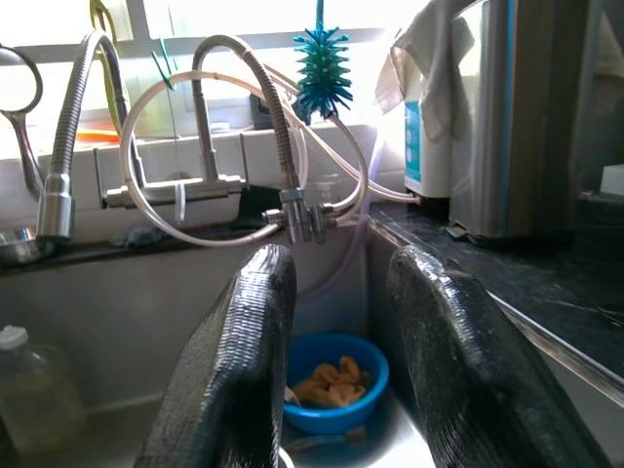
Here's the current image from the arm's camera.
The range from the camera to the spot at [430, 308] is 0.07 m.
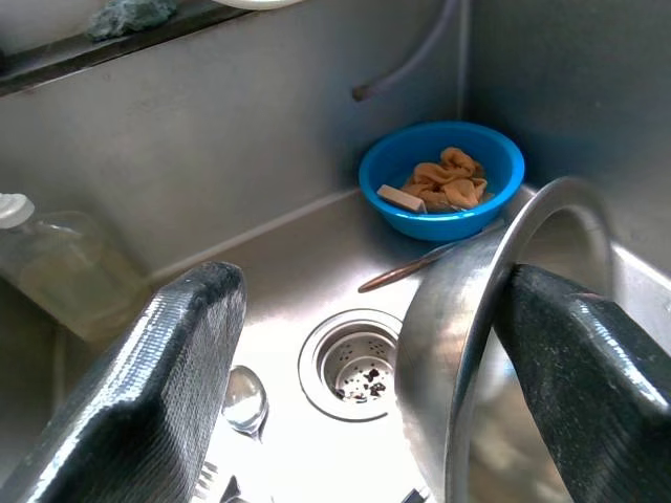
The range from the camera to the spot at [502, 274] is 0.09 m.
